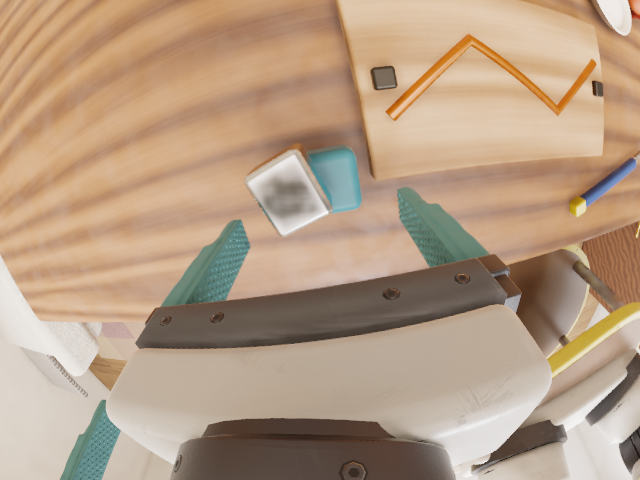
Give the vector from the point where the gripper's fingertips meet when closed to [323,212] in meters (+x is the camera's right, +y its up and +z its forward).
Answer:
(0.002, 0.003, -0.017)

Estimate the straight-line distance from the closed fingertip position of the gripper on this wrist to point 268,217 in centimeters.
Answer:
3.7

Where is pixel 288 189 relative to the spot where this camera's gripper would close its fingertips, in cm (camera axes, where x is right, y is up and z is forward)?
(-2.0, 1.6, -2.4)

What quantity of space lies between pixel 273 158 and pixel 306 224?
47mm

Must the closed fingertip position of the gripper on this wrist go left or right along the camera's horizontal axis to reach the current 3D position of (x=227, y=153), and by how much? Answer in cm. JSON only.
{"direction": "left", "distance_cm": 8.1}

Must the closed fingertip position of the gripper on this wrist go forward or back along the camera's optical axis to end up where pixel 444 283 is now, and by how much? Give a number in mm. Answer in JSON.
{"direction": "back", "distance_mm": 119}

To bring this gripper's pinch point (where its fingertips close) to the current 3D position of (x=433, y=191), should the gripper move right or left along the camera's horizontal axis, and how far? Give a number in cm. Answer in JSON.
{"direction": "right", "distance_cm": 10.5}

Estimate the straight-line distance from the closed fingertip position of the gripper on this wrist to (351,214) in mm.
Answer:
63

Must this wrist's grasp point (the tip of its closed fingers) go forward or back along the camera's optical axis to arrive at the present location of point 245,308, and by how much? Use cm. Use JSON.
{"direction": "back", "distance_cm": 11.0}

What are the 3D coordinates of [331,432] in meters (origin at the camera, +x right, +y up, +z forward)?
(0.002, -0.031, 0.035)

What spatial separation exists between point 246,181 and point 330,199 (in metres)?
0.06

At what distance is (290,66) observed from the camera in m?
0.18

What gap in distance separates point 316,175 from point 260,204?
4.0 cm

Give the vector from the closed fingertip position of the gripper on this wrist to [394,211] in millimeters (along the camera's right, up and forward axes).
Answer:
(69, 11, 54)

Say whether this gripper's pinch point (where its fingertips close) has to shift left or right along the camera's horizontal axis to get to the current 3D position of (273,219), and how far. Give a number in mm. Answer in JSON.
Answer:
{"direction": "left", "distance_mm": 30}

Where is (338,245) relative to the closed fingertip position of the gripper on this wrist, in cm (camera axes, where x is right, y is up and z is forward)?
(1.8, -2.0, 7.1)

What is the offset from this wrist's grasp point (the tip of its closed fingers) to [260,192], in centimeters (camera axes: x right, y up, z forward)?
(-3.7, 1.5, -2.3)

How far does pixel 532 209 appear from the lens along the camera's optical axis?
0.767 feet

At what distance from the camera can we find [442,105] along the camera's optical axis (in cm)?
17.4

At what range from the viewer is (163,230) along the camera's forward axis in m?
0.25
